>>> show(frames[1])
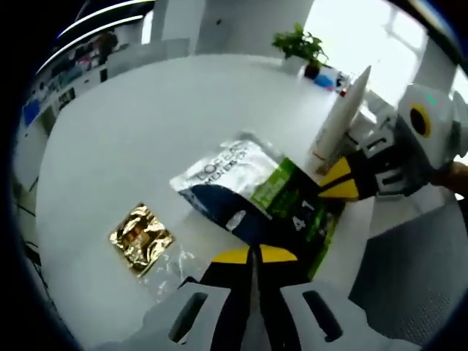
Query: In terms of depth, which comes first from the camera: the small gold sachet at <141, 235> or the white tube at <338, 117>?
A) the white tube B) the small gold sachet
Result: B
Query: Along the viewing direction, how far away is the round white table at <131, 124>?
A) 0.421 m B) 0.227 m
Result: B
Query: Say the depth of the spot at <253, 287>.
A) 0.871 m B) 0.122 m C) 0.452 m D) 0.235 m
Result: B
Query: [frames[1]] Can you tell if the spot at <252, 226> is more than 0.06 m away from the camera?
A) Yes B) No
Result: A
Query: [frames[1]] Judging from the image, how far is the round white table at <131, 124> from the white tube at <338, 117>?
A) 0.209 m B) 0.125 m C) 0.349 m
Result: C
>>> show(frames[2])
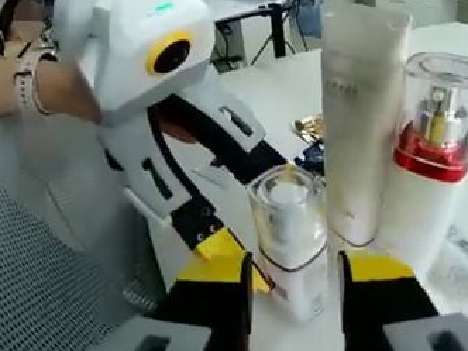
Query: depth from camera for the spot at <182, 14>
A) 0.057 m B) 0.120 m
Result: B
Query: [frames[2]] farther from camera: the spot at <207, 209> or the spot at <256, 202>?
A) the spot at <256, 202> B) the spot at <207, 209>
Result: B
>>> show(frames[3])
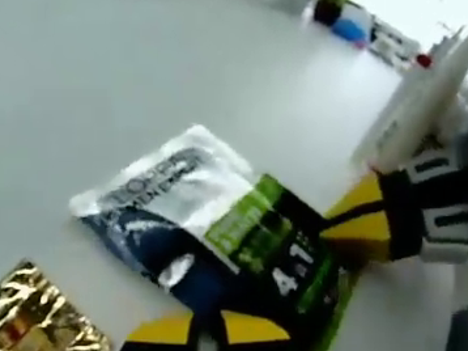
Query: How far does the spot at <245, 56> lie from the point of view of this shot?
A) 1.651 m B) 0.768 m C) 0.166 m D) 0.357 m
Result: D
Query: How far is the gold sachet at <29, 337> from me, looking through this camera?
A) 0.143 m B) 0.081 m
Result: B
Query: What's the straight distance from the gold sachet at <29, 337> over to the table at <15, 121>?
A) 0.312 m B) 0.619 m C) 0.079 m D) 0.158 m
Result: D
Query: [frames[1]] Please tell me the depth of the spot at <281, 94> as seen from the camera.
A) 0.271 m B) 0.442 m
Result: B
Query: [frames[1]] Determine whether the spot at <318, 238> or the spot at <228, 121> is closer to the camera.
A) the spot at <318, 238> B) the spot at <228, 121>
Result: A
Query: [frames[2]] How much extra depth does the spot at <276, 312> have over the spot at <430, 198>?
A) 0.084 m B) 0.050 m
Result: A
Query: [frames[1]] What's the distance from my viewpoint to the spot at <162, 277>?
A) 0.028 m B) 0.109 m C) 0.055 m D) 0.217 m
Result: B
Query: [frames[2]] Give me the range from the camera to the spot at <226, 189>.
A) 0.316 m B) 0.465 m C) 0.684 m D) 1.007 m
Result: A
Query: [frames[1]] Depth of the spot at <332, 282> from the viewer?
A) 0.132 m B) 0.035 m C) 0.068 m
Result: A
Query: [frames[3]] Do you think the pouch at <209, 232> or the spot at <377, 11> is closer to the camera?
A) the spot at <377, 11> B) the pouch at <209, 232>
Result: B
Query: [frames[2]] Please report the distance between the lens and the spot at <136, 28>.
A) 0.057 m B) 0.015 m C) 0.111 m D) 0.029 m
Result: C
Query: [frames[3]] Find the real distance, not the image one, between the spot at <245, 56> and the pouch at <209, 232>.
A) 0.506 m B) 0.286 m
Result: B
